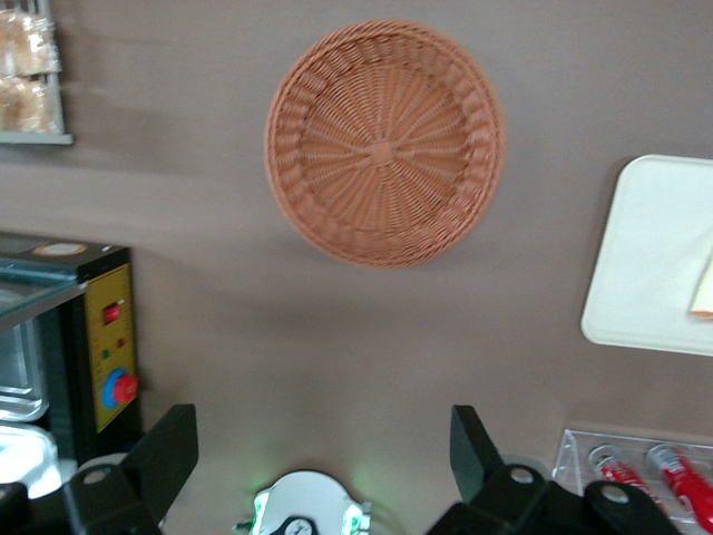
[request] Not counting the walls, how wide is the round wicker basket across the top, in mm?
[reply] 276mm
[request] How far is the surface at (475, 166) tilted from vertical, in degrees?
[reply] 35 degrees
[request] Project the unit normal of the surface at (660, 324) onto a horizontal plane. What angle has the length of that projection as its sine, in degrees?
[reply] 0 degrees
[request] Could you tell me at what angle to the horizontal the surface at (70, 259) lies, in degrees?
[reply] 88 degrees
